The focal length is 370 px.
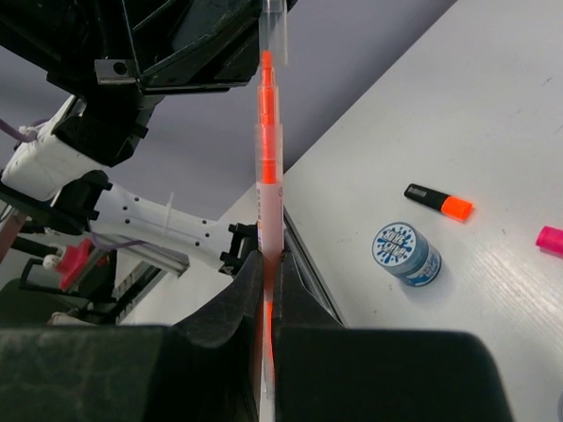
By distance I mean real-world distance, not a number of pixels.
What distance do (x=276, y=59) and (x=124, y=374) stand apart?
11.6cm

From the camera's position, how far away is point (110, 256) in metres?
1.414

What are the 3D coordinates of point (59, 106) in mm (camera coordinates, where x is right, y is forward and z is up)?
(-399, 664, 188)

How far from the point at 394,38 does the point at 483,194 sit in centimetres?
44.5

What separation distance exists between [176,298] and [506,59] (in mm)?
806

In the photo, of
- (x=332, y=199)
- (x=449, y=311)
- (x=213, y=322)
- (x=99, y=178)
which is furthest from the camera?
(x=332, y=199)

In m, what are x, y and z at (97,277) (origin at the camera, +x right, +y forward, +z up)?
(-0.819, 1.652, -0.294)

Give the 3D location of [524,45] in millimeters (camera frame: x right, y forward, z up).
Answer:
(373, 558, 254)

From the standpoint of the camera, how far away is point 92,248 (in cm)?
140.0

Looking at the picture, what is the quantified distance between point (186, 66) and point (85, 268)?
1.414 meters

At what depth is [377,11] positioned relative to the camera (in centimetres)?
73.3

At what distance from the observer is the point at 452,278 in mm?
464

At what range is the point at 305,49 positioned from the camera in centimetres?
73.5

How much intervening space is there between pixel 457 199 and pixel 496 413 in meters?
0.515

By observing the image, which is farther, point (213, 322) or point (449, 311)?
point (449, 311)

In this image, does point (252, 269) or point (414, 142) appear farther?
point (414, 142)

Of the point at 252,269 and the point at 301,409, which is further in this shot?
the point at 252,269

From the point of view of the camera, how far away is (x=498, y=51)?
58.7 cm

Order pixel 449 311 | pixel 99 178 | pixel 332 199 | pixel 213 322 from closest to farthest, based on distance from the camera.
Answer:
pixel 213 322 < pixel 449 311 < pixel 99 178 < pixel 332 199

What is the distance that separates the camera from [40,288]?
182.3cm

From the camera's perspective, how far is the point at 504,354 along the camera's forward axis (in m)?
0.386

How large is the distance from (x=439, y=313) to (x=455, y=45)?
1.595 ft

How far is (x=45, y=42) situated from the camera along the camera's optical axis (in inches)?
9.15
